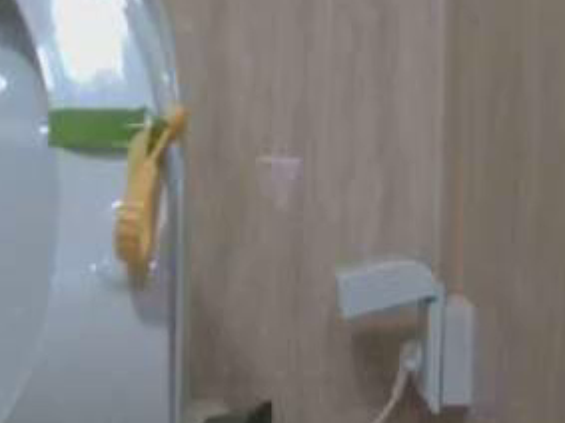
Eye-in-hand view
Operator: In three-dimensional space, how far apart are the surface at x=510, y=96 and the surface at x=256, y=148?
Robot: 371 millimeters
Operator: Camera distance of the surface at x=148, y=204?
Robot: 454 millimeters
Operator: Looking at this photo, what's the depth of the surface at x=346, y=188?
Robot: 857 millimeters
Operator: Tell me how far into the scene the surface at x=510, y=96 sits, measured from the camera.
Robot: 569 millimeters
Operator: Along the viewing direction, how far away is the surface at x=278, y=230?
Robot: 854 millimeters
